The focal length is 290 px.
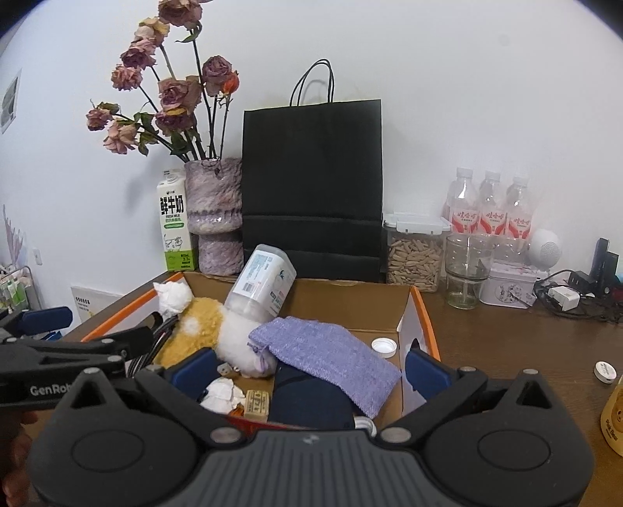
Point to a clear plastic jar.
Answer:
(264,285)

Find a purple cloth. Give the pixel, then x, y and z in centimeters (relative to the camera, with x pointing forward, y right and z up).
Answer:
(327, 351), at (26.3, 1.3, -6.4)

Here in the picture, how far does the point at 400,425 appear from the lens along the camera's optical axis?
0.060 metres

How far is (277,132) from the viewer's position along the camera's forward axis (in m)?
0.455

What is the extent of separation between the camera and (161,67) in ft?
1.756

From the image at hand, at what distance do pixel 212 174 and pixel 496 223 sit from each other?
0.543m

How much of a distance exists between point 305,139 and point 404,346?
0.360 meters

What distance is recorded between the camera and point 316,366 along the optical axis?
242mm

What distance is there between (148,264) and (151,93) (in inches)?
19.84

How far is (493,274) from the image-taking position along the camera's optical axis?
42.2 centimetres

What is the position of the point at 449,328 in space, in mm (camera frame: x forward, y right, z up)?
(379, 195, -67)

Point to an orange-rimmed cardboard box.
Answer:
(422, 312)

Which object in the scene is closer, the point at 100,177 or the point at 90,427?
the point at 90,427

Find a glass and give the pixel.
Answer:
(467,269)

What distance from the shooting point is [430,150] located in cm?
49.2

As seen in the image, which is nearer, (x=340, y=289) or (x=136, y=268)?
(x=340, y=289)

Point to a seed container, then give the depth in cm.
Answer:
(414, 254), 46.9 cm

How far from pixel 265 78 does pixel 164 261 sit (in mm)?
555

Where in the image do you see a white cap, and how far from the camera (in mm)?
(383, 346), 331 mm

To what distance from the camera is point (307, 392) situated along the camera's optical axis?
0.225 m

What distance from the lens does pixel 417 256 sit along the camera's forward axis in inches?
18.47

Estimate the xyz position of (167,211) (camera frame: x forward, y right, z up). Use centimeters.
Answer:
(57.1, -32.1, 15.6)

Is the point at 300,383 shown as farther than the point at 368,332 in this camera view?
No
